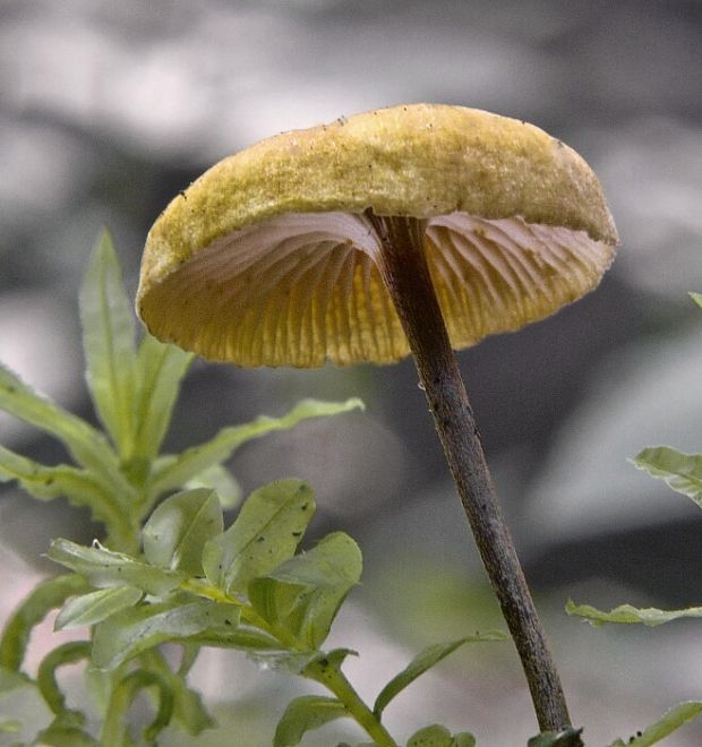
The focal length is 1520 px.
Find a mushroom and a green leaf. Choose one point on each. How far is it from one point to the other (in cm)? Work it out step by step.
Mushroom: pixel (391, 276), depth ~ 5.7 cm
Green leaf: pixel (109, 344), depth ~ 6.5 cm
Difference across the image ~ 1.2 cm
Depth difference = 6.5 - 5.7 = 0.8 cm
Straight-line distance = sqrt(difference across the image**2 + depth difference**2) = sqrt(1.2**2 + 0.8**2) = 1.4 cm
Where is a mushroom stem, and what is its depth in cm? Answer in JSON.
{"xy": [465, 455], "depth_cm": 5.4}
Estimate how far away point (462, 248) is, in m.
0.067
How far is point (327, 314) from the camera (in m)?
0.069
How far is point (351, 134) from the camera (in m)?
0.048
